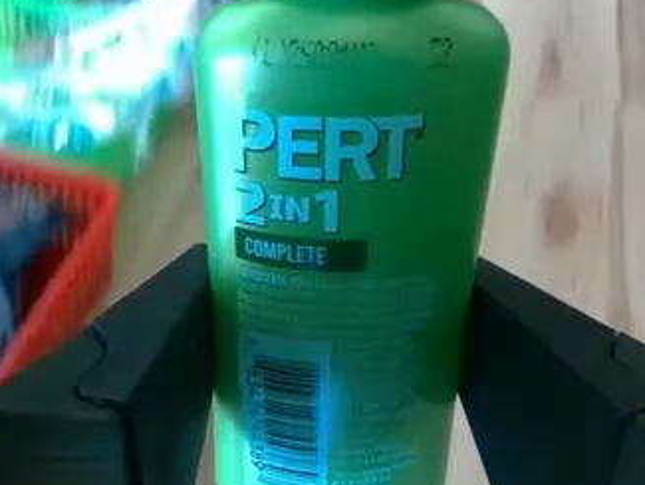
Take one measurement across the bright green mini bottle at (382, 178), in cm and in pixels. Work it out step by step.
True size ≈ 3.7 cm
Opposite edges: (203, 178), (489, 178)
Size in the image = 489 - 203 = 286 px
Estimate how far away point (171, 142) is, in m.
0.387
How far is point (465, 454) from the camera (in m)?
0.265
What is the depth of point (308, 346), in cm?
8.3
